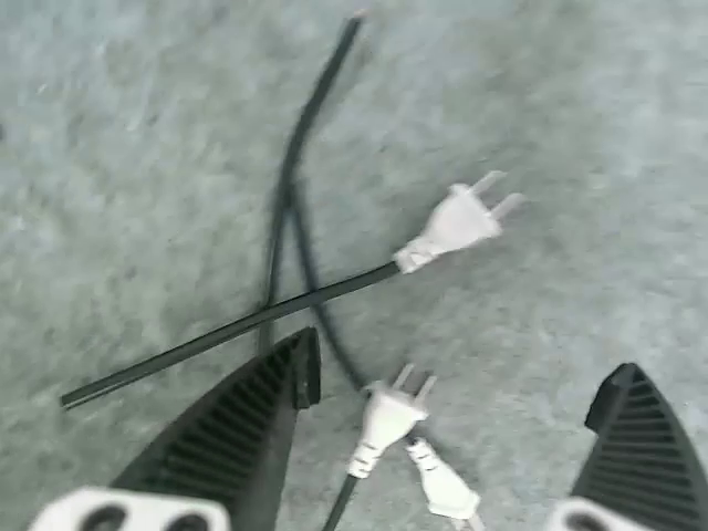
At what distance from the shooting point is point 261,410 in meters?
0.100

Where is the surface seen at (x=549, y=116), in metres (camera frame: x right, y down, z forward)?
(0.079, -0.064, 0.214)

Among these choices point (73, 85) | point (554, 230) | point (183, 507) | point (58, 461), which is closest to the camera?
point (183, 507)

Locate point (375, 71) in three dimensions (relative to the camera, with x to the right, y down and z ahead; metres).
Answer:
(0.004, -0.073, 0.187)

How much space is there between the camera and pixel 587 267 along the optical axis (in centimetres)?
24.0

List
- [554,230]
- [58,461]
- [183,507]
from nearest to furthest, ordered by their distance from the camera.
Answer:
[183,507] → [58,461] → [554,230]

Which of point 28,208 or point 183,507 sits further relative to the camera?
point 28,208

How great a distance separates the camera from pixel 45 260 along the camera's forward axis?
0.168 m

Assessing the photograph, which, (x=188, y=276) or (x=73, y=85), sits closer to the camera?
(x=73, y=85)

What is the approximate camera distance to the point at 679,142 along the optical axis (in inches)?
9.39

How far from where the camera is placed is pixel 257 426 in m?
0.097

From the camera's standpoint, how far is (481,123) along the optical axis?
0.206 meters

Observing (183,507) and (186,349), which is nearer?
(183,507)

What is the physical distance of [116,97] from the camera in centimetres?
16.4

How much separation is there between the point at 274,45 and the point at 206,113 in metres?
0.034

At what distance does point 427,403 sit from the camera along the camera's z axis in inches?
9.09

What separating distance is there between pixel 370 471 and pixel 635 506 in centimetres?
17.1

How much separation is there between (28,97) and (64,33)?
23 mm

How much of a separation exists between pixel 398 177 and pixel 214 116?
73mm

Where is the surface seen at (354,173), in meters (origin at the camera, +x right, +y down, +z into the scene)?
(-0.004, -0.036, 0.194)

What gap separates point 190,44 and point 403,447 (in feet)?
0.617

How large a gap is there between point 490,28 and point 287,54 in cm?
8.2

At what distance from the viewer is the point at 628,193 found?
237 millimetres
